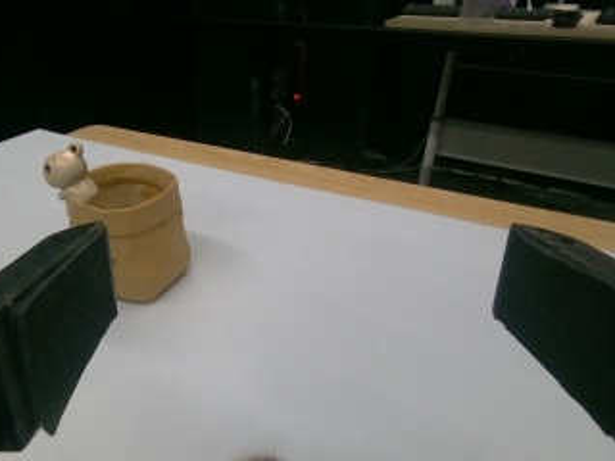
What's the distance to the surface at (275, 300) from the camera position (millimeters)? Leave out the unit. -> 294
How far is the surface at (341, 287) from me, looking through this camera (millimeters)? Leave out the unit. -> 310
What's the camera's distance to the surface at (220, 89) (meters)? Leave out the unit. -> 1.447
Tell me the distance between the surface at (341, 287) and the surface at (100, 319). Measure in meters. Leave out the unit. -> 0.239
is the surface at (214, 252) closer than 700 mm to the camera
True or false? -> True
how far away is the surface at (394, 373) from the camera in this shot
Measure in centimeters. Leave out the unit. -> 24.6
